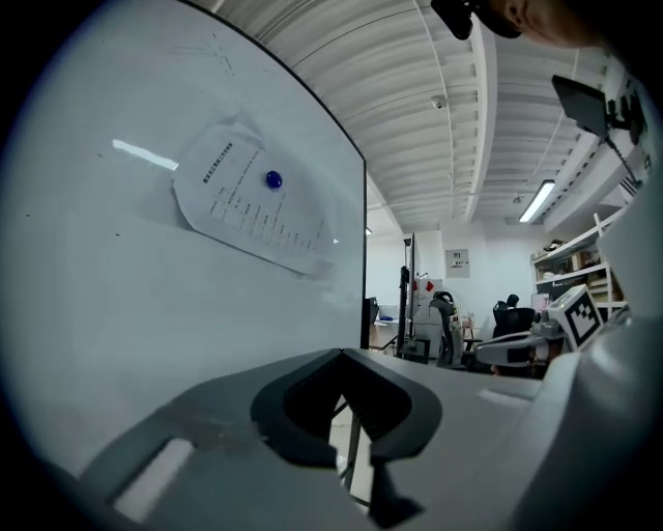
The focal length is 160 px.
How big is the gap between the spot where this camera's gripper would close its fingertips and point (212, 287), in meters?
0.15

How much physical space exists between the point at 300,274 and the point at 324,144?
35.8cm

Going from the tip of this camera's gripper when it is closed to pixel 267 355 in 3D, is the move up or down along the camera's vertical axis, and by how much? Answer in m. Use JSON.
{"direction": "down", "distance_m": 0.074}

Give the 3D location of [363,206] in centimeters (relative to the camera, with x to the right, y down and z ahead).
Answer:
(10.5, -21.3, 52.5)

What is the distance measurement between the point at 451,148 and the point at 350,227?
2.14 meters

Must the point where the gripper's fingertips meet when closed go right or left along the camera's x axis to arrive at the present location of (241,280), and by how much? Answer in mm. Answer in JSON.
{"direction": "left", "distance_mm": 125}

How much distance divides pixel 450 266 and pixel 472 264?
1.589ft

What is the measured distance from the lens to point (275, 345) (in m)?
0.21

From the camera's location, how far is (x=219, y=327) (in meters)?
0.15

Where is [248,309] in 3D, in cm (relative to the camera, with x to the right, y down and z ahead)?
(-11.1, 5.5, 18.6)

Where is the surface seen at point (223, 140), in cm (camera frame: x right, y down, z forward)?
(-15.3, -17.6, 15.4)

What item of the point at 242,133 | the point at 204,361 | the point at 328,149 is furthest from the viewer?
the point at 328,149

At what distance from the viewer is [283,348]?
223 millimetres

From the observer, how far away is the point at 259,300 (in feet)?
0.66

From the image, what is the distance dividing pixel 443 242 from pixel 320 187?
3.46 metres

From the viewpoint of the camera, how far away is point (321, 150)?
1.130 feet

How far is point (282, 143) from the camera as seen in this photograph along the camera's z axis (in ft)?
0.79

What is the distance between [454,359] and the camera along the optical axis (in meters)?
1.22

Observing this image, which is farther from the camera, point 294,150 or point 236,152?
point 294,150

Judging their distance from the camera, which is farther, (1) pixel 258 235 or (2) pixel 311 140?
(2) pixel 311 140

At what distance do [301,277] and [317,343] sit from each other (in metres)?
0.14

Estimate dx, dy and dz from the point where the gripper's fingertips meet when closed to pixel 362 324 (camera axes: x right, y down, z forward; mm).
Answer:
(79, 117, 340)

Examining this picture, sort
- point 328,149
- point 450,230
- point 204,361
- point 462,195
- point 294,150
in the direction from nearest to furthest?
point 204,361 → point 294,150 → point 328,149 → point 462,195 → point 450,230

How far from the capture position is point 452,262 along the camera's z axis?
2699 mm

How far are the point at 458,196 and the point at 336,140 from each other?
9.607ft

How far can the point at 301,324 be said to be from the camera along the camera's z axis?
10.33 inches

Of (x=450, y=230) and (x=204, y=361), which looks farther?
(x=450, y=230)
